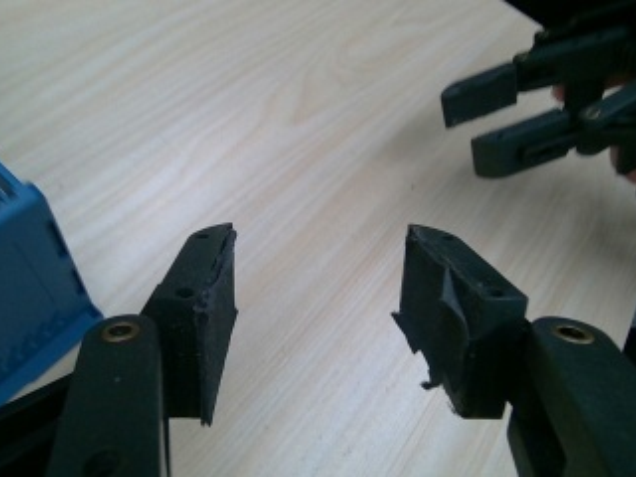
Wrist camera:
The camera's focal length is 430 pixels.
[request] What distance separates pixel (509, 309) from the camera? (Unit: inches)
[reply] 3.0 in
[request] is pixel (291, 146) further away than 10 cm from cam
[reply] yes
